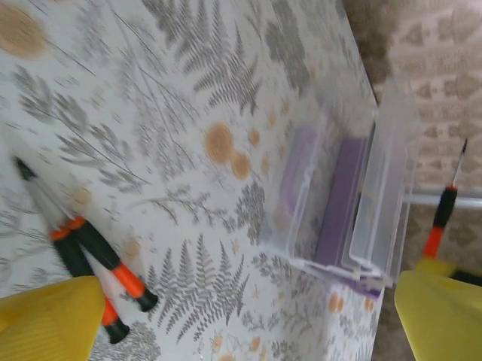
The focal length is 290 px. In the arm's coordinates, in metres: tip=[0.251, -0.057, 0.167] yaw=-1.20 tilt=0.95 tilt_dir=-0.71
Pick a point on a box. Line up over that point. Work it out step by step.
Box: pixel (339, 202)
Where the gripper would land: (70, 230)
Error right in the image ≈ 0.393 m
Error up in the image ≈ -0.025 m (as if seen from straight overhead; perspective puts the point's pixel above the landing spot)
Image right, in the arm's axes = (cos(yaw), sin(yaw)) = (cos(-1.20), sin(-1.20)) = (0.362, -0.932)
Image up, in the arm's axes = (-sin(yaw), cos(yaw)) = (0.932, 0.362)
Move = error right · image right + error up · image up = 0.393 · (0.362, -0.932) + (-0.025) · (0.932, 0.362) = (0.119, -0.375) m
New position = tip + move = (0.251, -0.057) + (0.119, -0.375) = (0.370, -0.432) m
Length of the move = √(0.119² + (-0.375)²) = 0.393 m
Lined up before the move (within 0.02 m)? 0.393 ≥ 0.02, so no
